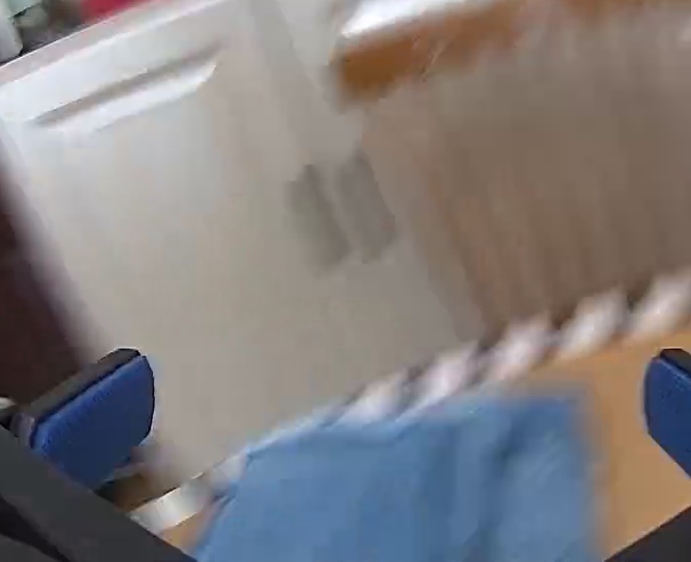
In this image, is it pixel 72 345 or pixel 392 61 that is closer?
pixel 392 61

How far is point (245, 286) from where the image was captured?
3.536ft

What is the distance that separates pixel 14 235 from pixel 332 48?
0.963m

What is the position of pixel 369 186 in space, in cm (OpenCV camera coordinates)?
(3.2, -12.5, 101.2)

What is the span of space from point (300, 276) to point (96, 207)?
30.3cm

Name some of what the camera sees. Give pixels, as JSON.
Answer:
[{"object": "jeans", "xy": [417, 485]}]

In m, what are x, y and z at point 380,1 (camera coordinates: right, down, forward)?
(0.040, -0.347, 0.911)

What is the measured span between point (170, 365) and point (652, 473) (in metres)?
0.903

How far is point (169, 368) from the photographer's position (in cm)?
113.9

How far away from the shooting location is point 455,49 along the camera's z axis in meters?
0.859

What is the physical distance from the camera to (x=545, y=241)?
963 mm

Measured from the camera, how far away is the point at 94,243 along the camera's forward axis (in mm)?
1056

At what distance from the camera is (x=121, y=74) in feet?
3.137

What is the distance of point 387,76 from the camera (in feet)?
2.858

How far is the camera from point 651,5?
810mm

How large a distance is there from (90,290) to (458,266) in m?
0.532
